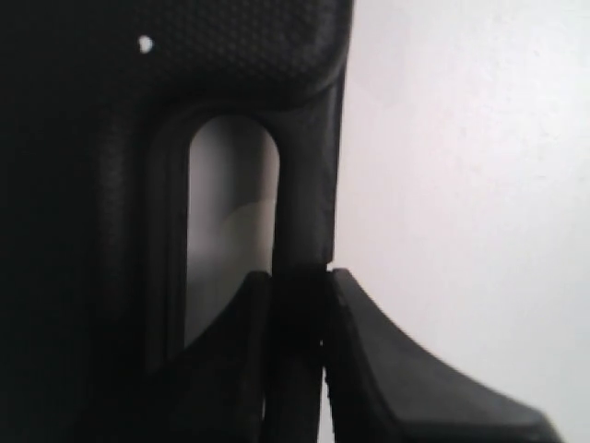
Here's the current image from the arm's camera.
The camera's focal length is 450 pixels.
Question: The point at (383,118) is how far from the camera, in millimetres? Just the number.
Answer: 139

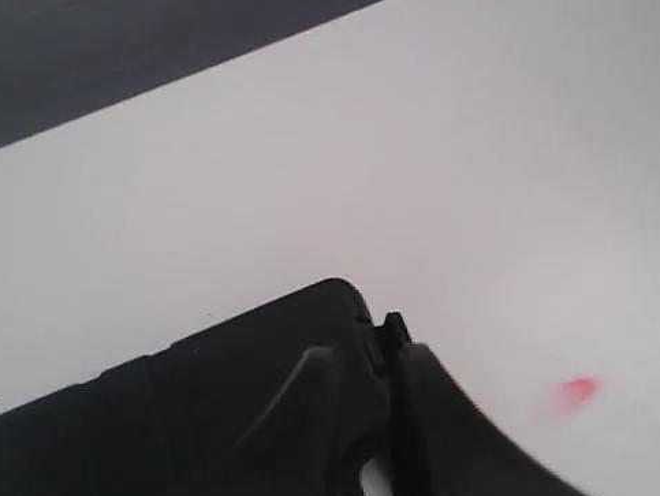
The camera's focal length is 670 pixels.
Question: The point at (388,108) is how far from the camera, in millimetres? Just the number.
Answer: 430

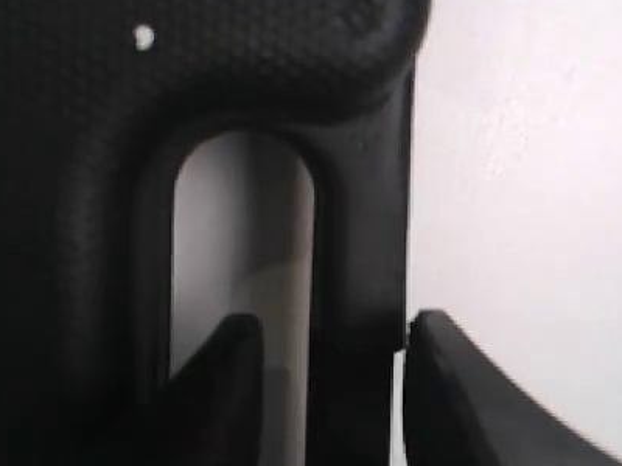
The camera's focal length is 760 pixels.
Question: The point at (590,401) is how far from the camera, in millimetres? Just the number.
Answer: 165

